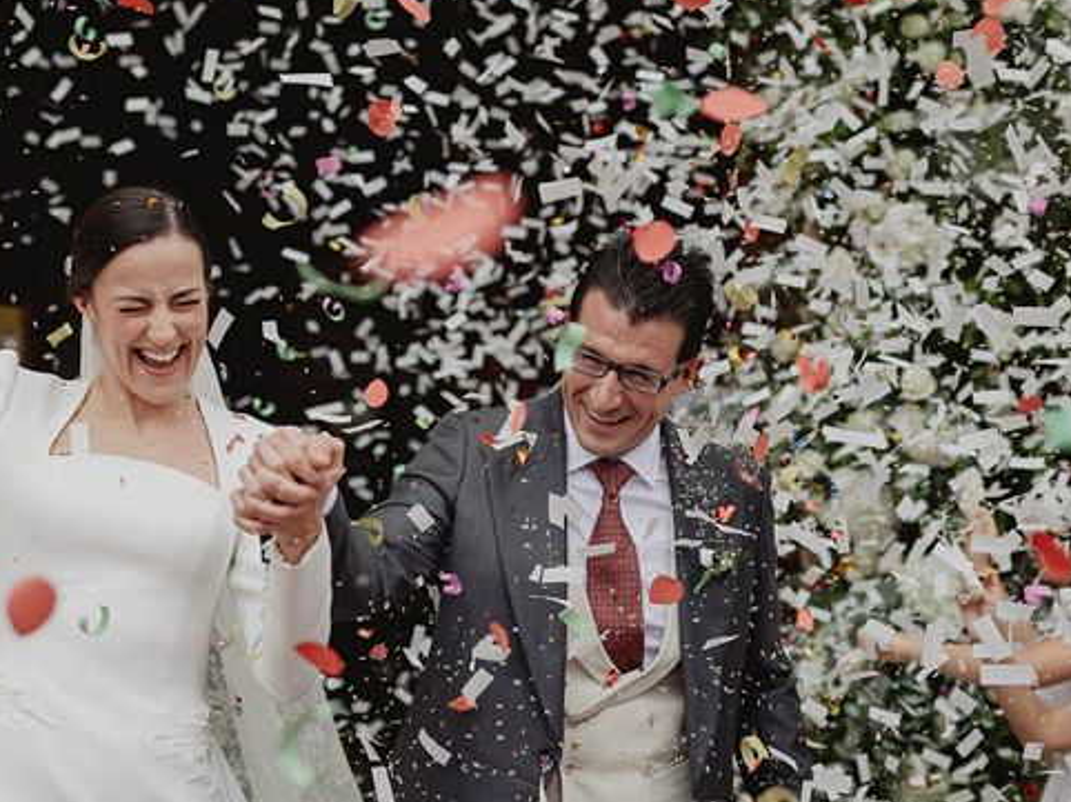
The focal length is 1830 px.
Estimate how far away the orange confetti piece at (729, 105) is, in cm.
445.7
